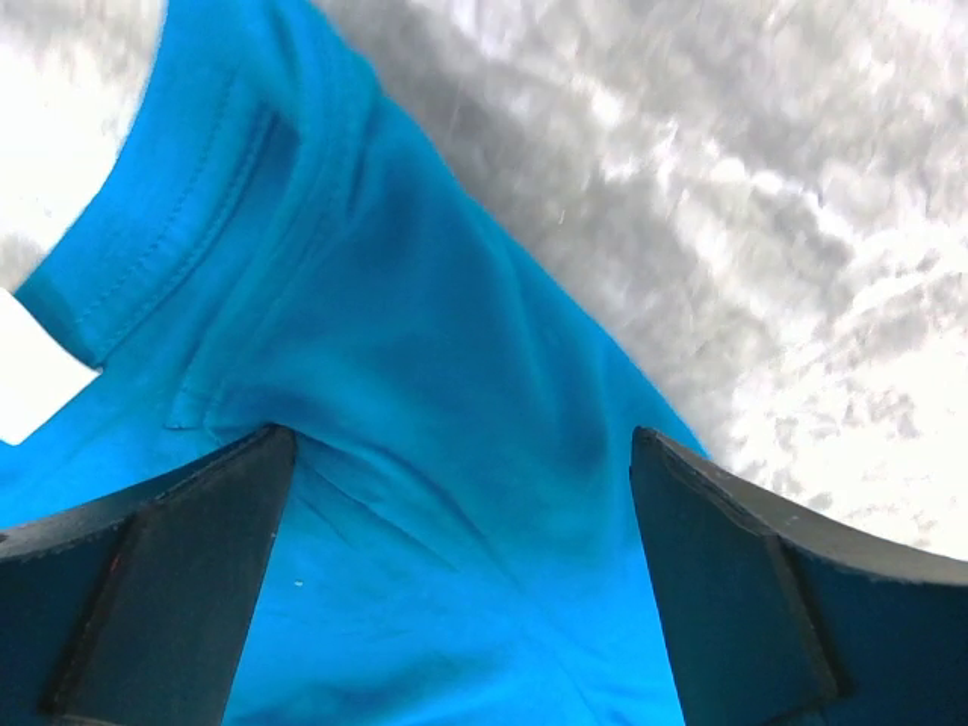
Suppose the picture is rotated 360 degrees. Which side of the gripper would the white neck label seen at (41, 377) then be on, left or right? left
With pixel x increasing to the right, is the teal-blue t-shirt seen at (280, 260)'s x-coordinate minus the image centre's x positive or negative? negative
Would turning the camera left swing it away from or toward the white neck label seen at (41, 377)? toward
